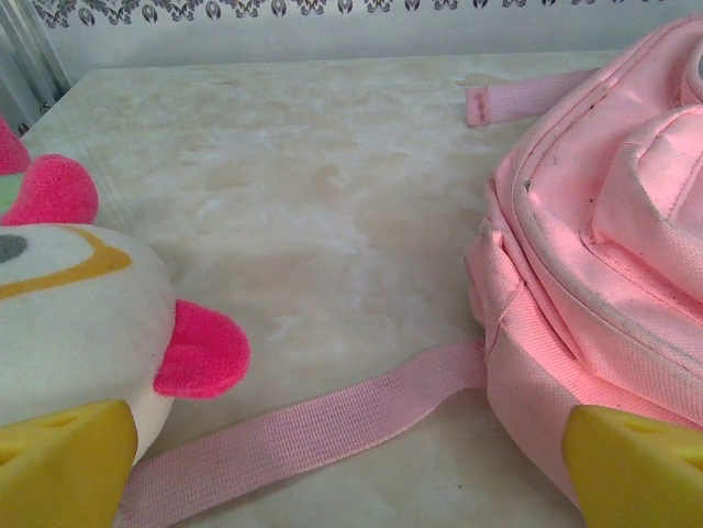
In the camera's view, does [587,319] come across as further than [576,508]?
No

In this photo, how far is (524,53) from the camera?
39.4 centimetres

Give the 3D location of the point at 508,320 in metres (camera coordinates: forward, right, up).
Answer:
(0.130, 0.049, -0.016)

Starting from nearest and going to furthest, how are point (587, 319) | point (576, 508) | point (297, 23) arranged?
point (587, 319), point (576, 508), point (297, 23)

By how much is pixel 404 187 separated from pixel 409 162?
0.028 meters

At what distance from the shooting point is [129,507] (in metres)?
0.149

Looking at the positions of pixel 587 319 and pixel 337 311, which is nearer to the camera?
pixel 587 319

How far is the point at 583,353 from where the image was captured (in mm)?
124

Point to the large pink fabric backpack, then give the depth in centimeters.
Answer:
(593,220), 14.0 centimeters

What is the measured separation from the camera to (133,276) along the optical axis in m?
0.136

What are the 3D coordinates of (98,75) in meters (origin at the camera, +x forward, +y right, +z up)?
(0.413, -0.237, 0.185)

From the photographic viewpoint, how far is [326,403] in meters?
0.172

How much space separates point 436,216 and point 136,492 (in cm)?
19.1

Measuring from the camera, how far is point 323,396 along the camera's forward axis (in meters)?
0.174

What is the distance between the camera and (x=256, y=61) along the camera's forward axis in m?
0.420

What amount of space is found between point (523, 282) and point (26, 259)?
14.8 centimetres

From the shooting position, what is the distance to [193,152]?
307 mm

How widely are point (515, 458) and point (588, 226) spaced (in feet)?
0.279
